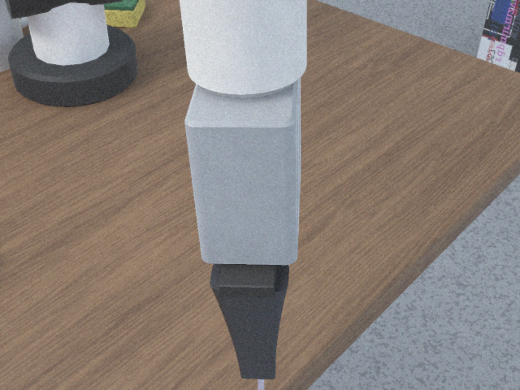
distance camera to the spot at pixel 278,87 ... 0.222m
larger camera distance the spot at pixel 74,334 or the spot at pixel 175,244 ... the spot at pixel 175,244
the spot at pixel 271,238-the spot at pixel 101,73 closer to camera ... the spot at pixel 271,238
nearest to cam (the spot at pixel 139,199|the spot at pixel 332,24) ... the spot at pixel 139,199
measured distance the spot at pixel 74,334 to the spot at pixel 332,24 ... 0.535m
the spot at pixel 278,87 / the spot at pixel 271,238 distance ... 0.053m
